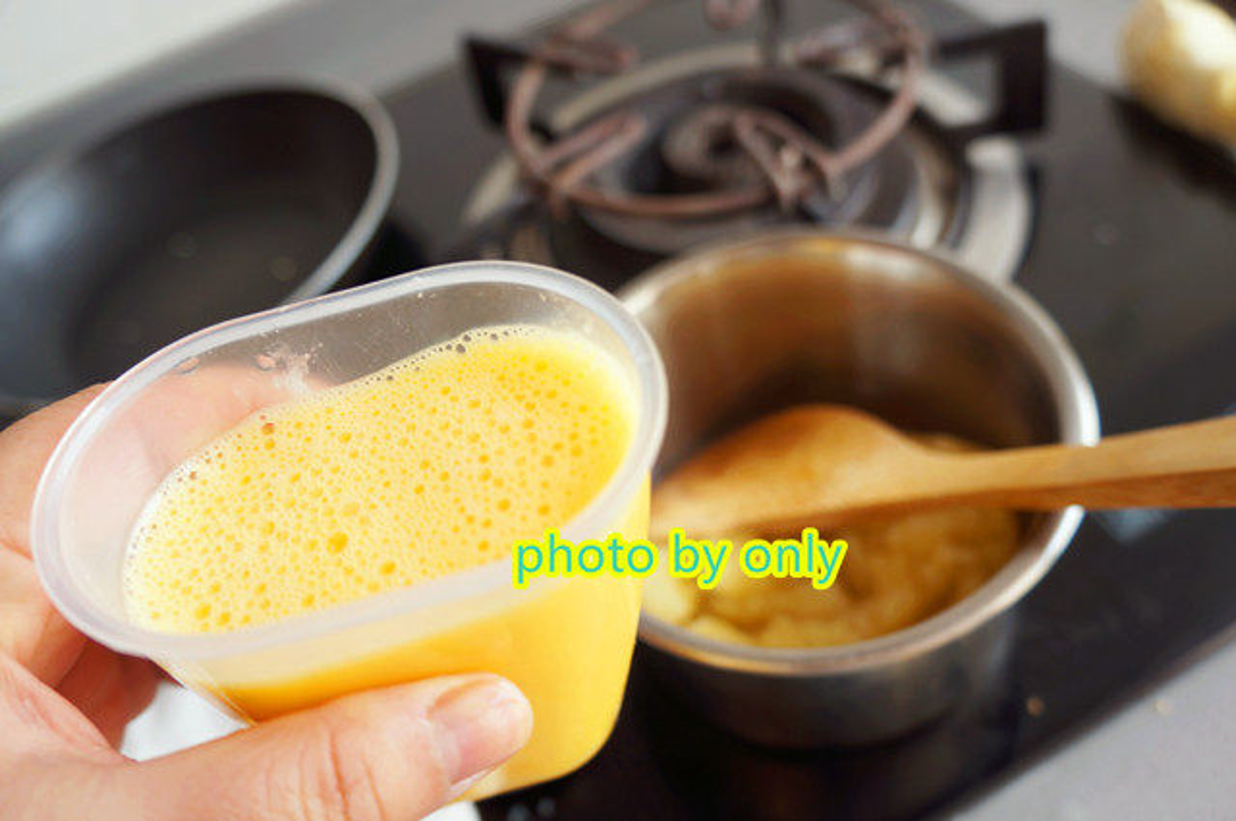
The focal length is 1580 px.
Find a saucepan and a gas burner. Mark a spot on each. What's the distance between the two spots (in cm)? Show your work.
Saucepan: pixel (889, 373), depth ≈ 51.7 cm
Gas burner: pixel (725, 167), depth ≈ 54.5 cm
Offset across the image ≈ 8.8 cm
Depth offset = 54.5 - 51.7 = 2.8 cm
Total distance = √(offset across the image² + depth offset²) = √(8.8² + 2.8²) = 9.2 cm
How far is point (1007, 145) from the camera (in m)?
0.578
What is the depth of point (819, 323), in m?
0.509
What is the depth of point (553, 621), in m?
0.318
